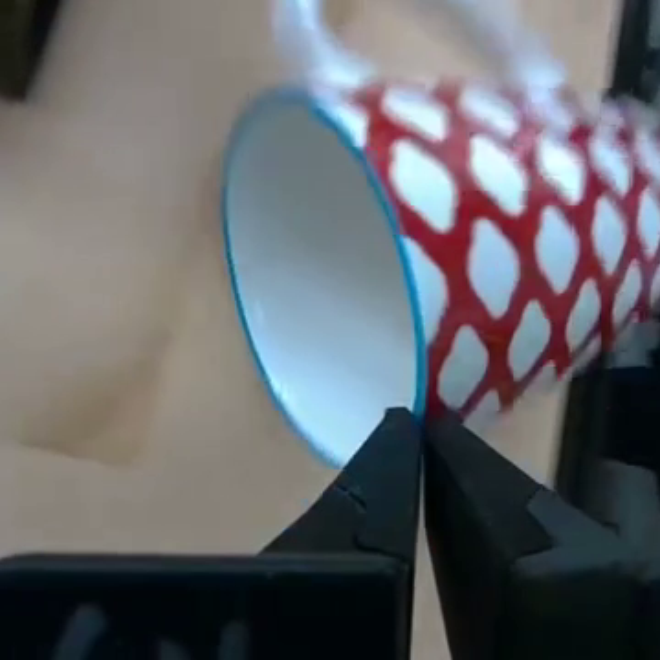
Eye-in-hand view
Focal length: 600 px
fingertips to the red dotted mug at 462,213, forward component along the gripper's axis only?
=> about 1.0 centimeters
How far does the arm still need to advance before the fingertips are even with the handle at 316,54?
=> about 10.8 centimeters
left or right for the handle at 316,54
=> left
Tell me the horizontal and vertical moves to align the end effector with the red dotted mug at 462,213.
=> 0.6 centimeters right; 4.0 centimeters up
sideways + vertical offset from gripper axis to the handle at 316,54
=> 2.8 centimeters left; 7.5 centimeters up
